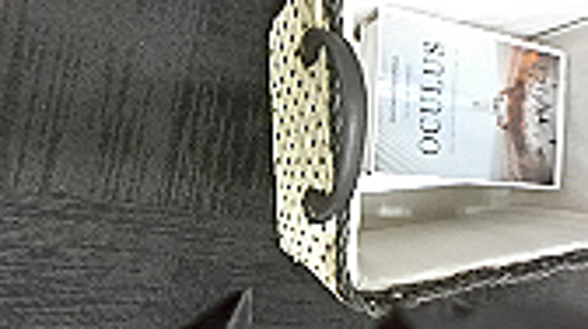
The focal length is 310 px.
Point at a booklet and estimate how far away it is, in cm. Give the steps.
Position in the image: (463, 82)
Opposite edges: (453, 177), (467, 27)
Size in pixels = sqrt((467 - 453)**2 + (177 - 27)**2) = 151 px
Actual size ~ 16.8 cm
Distance = focal length * actual size / size in pixels = 310 * 16.8 / 151 = 34.5 cm
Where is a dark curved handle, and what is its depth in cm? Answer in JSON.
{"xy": [320, 204], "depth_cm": 23.8}
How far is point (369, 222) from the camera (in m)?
0.41
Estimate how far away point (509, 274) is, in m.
0.27
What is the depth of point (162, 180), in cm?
34.8
